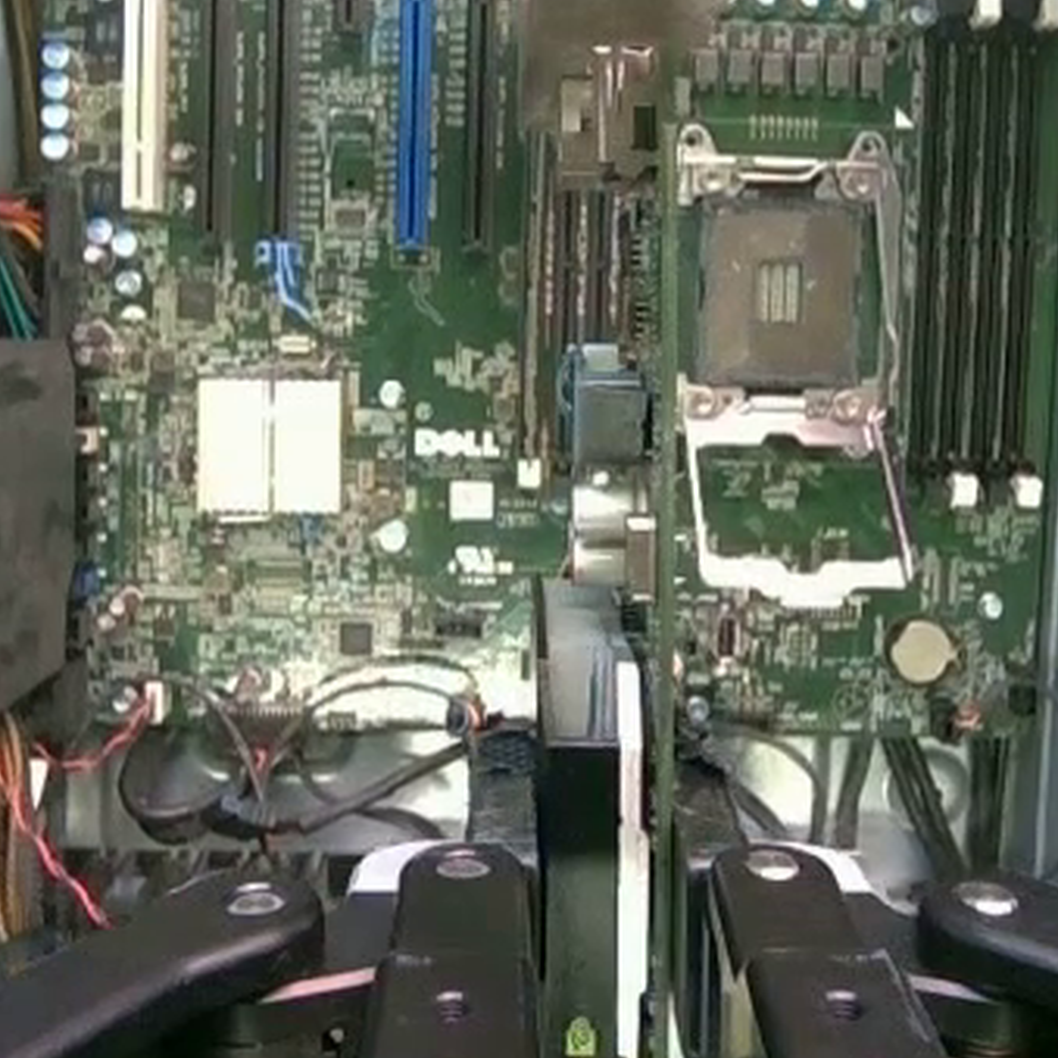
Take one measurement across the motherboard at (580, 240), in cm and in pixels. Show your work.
Real span ~ 31.0 cm
Edge pixels: (54, 232), (1052, 248)
Span in the image = sqrt((1052 - 54)**2 + (248 - 232)**2) = 998 px
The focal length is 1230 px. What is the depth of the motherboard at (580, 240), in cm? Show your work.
Distance = focal length * real span / span in the image = 1230 * 31.0 / 998 = 38.2 cm
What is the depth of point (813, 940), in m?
0.092
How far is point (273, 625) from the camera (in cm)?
39.0
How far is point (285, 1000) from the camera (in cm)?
9.2
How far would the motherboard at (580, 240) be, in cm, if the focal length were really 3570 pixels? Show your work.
Distance = focal length * real span / span in the image = 3570 * 31.0 / 998 = 110.9 cm
